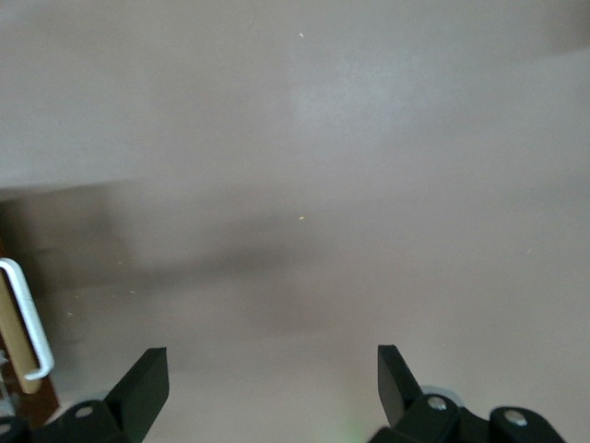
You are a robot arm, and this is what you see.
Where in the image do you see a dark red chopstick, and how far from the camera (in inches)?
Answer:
not in the image
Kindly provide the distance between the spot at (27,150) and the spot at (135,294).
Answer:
11.1 inches
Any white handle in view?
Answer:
yes
